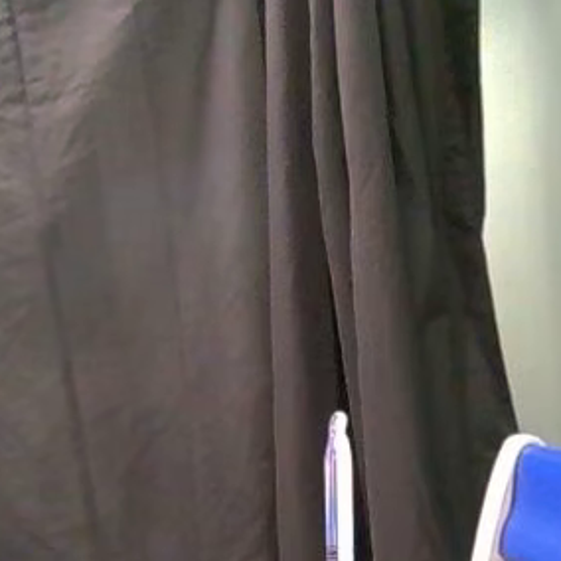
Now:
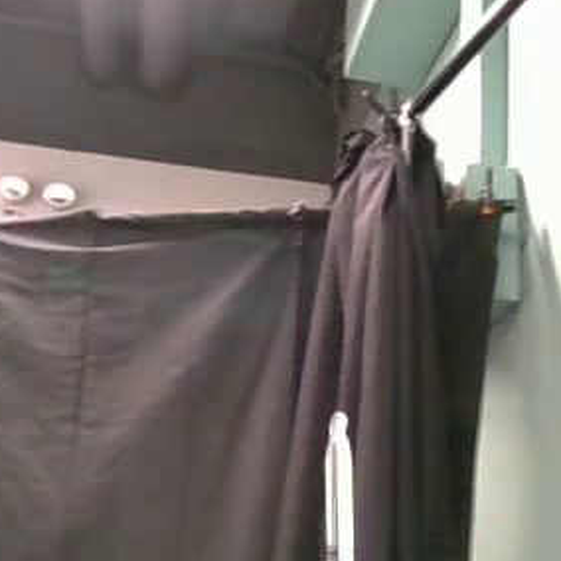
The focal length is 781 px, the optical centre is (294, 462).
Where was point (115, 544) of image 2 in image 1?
[99, 229]
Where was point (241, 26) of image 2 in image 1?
out of view
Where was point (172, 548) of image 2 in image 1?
[160, 221]
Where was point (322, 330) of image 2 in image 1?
out of view
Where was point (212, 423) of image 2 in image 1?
[174, 71]
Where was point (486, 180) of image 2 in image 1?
out of view
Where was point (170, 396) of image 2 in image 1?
[120, 46]
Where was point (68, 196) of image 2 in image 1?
out of view
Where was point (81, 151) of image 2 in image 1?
out of view
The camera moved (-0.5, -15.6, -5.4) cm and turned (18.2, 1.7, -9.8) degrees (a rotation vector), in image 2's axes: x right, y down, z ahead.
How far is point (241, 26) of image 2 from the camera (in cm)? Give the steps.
Same point in image 1: out of view, so can't triangulate
Depth by eye: about 288.1 cm
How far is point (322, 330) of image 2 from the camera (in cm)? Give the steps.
Same point in image 1: out of view, so can't triangulate
Depth by eye: about 124.1 cm
